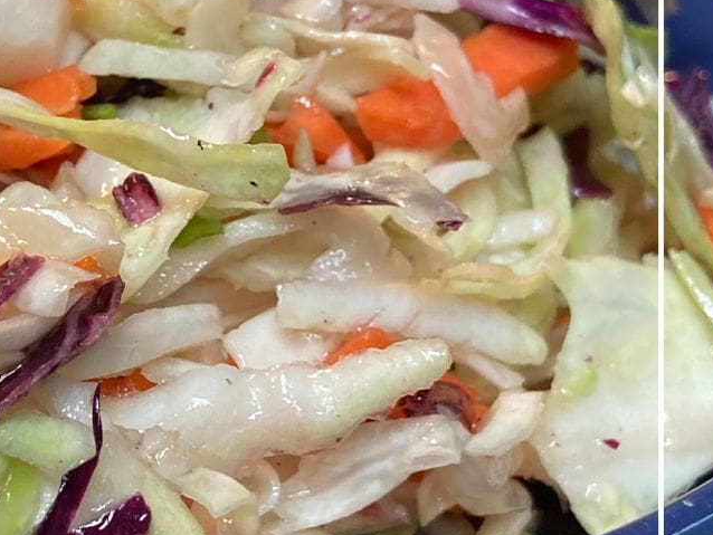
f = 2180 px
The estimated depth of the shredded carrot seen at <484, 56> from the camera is 37 centimeters.
